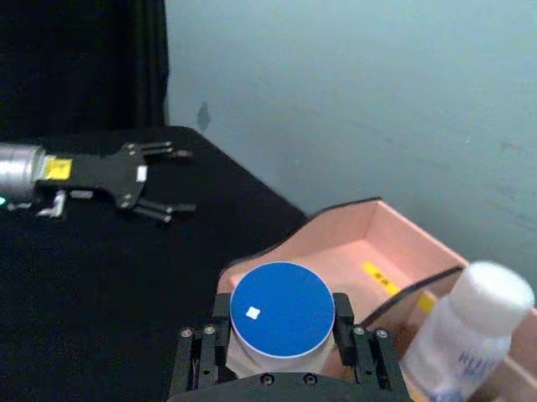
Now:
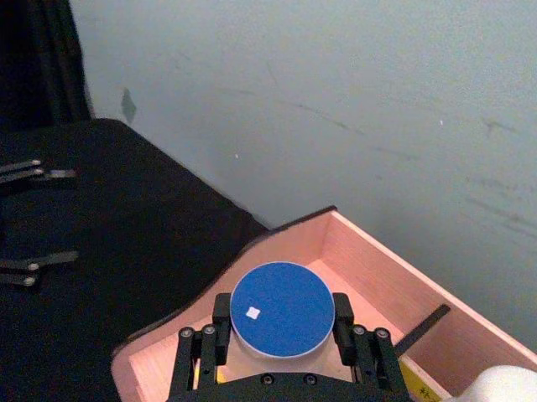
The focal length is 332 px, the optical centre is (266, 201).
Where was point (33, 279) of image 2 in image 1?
[168, 218]
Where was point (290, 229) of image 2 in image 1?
[346, 208]
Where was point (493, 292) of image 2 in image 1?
hidden
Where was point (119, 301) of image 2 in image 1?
[202, 261]
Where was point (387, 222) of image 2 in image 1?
[420, 219]
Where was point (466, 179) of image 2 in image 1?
[485, 185]
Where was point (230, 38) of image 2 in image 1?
[303, 68]
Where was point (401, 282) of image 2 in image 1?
[427, 253]
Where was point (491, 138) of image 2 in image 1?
[504, 154]
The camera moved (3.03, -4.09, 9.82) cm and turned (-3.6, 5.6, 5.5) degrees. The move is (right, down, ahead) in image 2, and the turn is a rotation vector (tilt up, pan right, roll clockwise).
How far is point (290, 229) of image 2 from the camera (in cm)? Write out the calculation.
Same point in image 1: (346, 208)
Lens distortion: small
Corrected for the turn = (346, 208) rotated by (3.6, -5.6, -5.5) degrees = (312, 181)
Parallax in y = 181 - 229 = -48 px
Pixels from centre = 181 - 201 = -20 px
Depth = (focal length × move down - pixels from centre × move ahead) / parallax = (332 × (-4.09) - (-20) × 9.82) / (-48) = (-1357.88 - (-196.4)) / (-48) = -1161.48 / (-48) = 24.2 cm
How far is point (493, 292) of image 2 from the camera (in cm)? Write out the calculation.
Same point in image 1: hidden, so can't triangulate
Depth ≈ 27.3 cm
